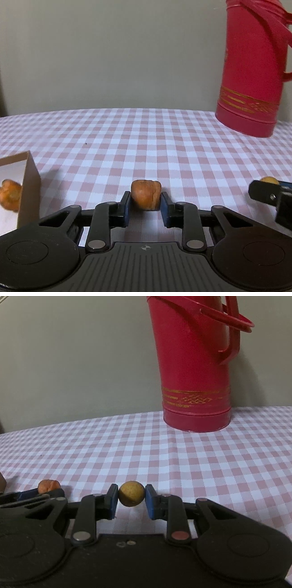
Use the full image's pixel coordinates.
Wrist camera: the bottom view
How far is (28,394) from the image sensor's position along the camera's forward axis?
443 millimetres

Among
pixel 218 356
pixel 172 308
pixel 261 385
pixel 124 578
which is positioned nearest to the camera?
pixel 124 578

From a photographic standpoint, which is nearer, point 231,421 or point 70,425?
point 231,421

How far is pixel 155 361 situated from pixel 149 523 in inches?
14.10

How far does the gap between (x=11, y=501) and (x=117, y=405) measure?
0.36 m

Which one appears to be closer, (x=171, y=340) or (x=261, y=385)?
(x=171, y=340)

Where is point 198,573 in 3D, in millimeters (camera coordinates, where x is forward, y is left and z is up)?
(37, -17, -39)

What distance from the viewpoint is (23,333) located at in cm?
33.3

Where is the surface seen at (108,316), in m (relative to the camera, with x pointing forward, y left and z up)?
(0.324, 0.084, 0.314)

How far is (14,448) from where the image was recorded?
13.74 inches

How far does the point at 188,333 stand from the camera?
0.712 ft

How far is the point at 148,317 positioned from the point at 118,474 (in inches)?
14.16

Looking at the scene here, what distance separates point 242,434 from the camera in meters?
0.28

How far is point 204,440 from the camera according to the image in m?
0.28

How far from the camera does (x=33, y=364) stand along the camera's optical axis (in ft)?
1.28

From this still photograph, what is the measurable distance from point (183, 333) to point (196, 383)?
8.7 centimetres

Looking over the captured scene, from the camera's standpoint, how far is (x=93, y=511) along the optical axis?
0.07 metres

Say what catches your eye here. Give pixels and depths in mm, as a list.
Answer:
- tall red thermos (196, 370): 250 mm
- round yellow fruit (131, 494): 126 mm
